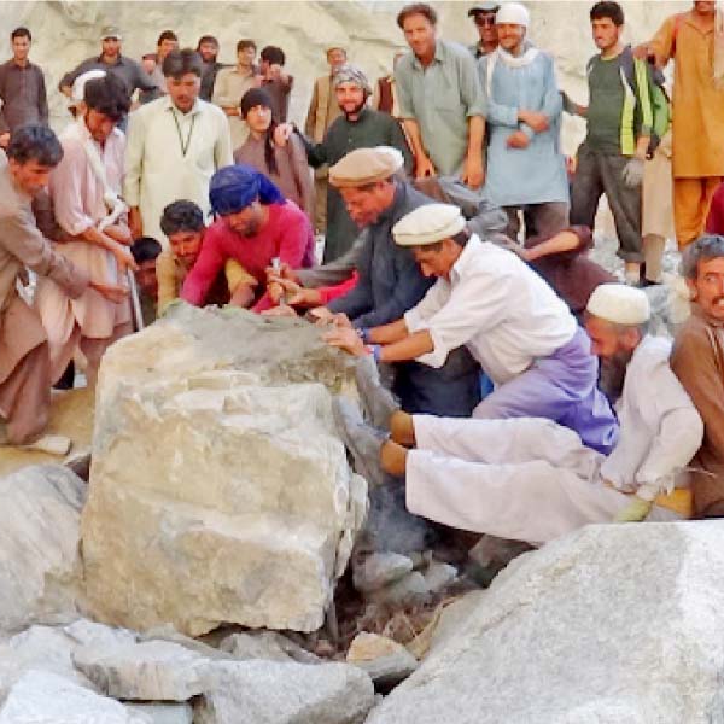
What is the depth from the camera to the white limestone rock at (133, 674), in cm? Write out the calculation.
Edge pixels: (73, 661), (209, 664)
Real size across the view ≈ 36.5 cm
Size in the image = √((209 − 73)² + (664 − 661)²) = 136 px
Focal length ≈ 1430 px
Depth = focal length × real size ÷ size in the image = 1430 × 36.5 ÷ 136 = 383.8 cm
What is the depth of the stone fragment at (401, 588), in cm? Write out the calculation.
Edge pixels: (371, 601), (422, 573)
Real size across the view ≈ 20.9 cm
Size in the image = √((422 − 371)² + (601 − 573)²) = 58 px
Depth = focal length × real size ÷ size in the image = 1430 × 20.9 ÷ 58 = 515.3 cm
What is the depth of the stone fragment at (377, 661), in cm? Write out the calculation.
Edge pixels: (356, 635), (403, 679)
Real size across the view ≈ 19.8 cm
Size in the image = √((403 − 356)² + (679 − 635)²) = 64 px
Depth = focal length × real size ÷ size in the image = 1430 × 19.8 ÷ 64 = 442.4 cm
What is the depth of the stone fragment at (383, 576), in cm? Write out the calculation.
Edge pixels: (353, 583), (411, 558)
Real size across the view ≈ 23.0 cm
Size in the image = √((411 − 353)² + (583 − 558)²) = 63 px
Depth = focal length × real size ÷ size in the image = 1430 × 23.0 ÷ 63 = 522.1 cm
